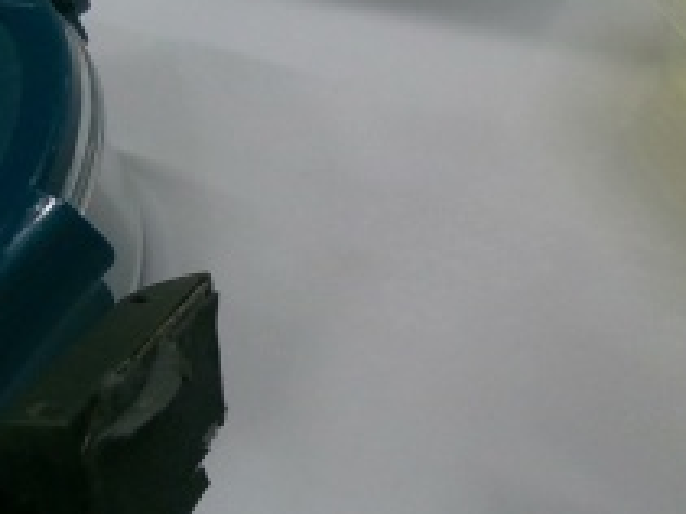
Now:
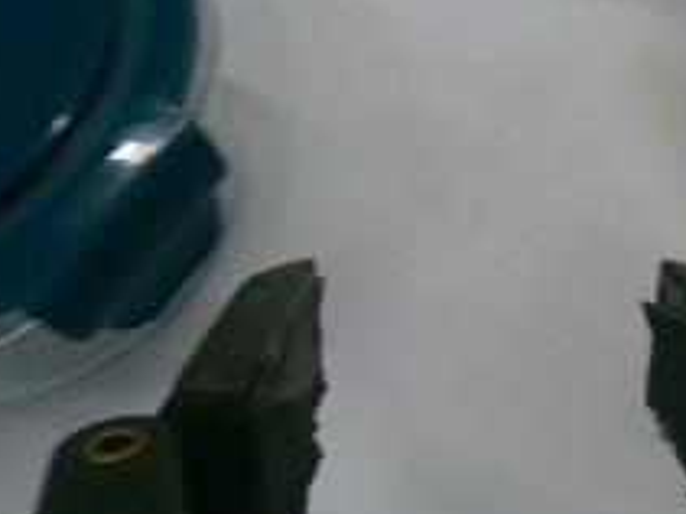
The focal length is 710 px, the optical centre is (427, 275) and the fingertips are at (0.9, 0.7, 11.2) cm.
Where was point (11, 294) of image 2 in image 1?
out of view
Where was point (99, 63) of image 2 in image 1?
out of view
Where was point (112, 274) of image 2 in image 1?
out of view
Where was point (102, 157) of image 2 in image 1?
out of view
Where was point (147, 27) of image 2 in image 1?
[19, 104]
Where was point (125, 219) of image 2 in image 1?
out of view
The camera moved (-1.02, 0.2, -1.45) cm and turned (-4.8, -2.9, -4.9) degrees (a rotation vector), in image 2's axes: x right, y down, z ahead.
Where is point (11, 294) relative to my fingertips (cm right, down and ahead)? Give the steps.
Match in image 1: out of view, so can't triangulate
Depth ≈ 14.1 cm
Right of the camera = (x - centre x) * depth / focal length = (11 - 427) * 14.1 / 710 = -8.3 cm
Down from the camera = (y - centre y) * depth / focal length = (294 - 275) * 14.1 / 710 = 0.4 cm
Offset = (right, down, depth) - fingertips = (-8.3, 0.4, 14.1) - (0.9, 0.7, 11.2) = (-9.2, -0.3, 2.9) cm
Between the fingers? no
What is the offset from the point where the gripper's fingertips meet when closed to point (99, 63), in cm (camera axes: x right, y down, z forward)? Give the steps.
Match in image 1: out of view, so can't triangulate
Depth ≈ 16.0 cm
Right of the camera = (x - centre x) * depth / focal length = (99 - 427) * 16.0 / 710 = -7.4 cm
Down from the camera = (y - centre y) * depth / focal length = (63 - 275) * 16.0 / 710 = -4.8 cm
Offset = (right, down, depth) - fingertips = (-7.4, -4.8, 16.0) - (0.9, 0.7, 11.2) = (-8.3, -5.5, 4.8) cm
Between the fingers? no
